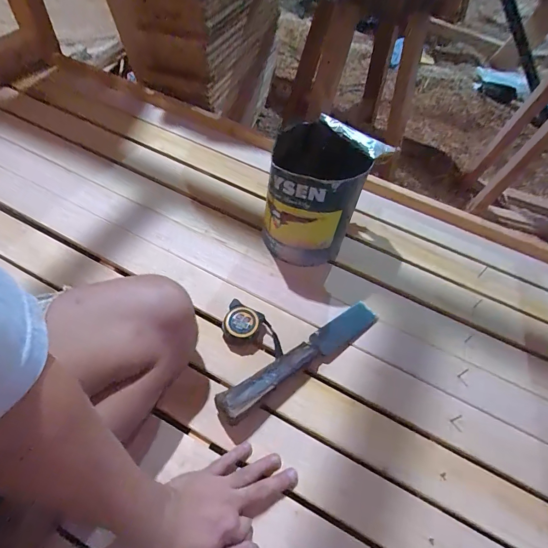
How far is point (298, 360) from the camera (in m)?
0.527
